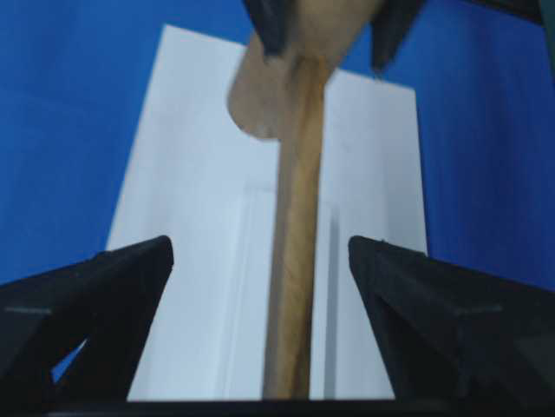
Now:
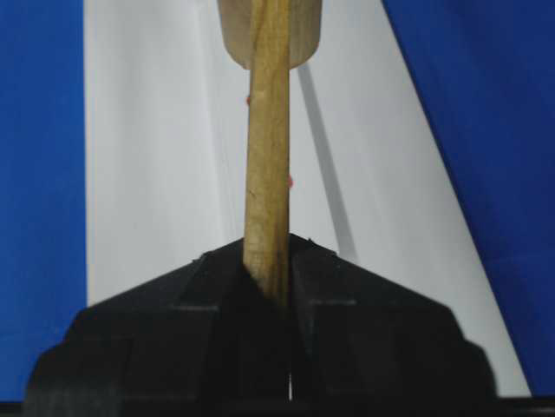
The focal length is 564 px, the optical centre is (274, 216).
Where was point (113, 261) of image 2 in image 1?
out of view
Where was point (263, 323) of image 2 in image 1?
out of view
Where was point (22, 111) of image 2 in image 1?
[31, 271]
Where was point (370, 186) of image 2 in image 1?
out of view
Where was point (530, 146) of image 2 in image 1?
out of view
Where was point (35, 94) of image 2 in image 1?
[51, 251]
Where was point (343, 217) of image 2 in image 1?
out of view
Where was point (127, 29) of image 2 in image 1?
[170, 190]
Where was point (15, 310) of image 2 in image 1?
out of view
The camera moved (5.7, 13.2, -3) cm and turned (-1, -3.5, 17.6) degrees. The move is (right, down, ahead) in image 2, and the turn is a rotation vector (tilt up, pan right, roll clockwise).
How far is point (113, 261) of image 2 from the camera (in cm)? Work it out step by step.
In image 1: out of view, so can't triangulate
Estimated depth: about 32.3 cm
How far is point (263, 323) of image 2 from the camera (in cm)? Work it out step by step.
In image 1: out of view, so can't triangulate
Estimated depth: about 11.7 cm
